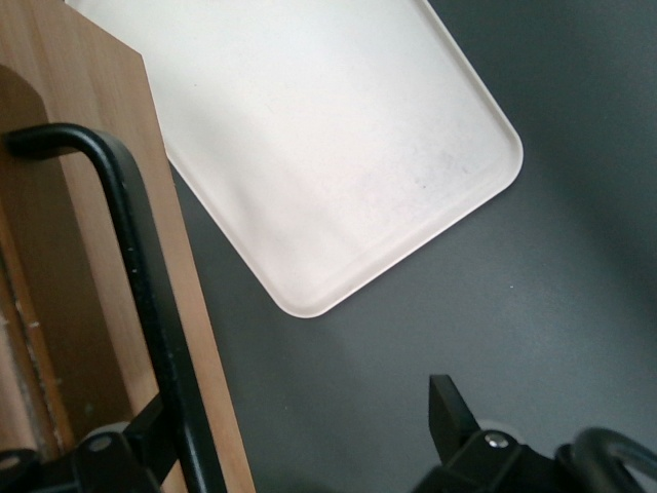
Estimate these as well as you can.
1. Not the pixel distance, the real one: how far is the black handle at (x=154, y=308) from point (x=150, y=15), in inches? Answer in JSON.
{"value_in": 14.0}
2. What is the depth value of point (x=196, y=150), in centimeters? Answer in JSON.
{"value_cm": 37.7}
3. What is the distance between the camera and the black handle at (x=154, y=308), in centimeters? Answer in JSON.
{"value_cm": 11.6}
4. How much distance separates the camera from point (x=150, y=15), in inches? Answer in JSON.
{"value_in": 14.2}
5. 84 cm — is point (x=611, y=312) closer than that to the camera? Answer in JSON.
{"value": true}
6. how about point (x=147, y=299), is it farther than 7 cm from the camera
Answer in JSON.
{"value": true}
